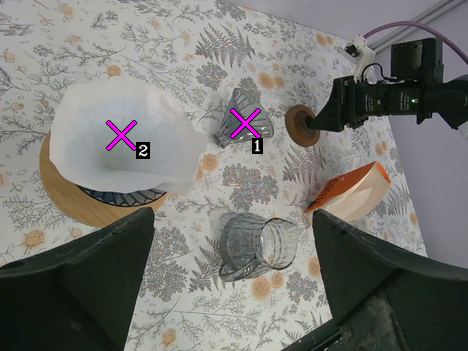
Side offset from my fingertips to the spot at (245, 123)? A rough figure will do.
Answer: Right: 18 mm
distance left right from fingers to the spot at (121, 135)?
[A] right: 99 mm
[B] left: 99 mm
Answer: B
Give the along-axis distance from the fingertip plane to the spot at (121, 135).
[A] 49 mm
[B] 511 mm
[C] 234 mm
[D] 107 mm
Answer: D
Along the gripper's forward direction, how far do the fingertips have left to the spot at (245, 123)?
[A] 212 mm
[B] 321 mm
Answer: B
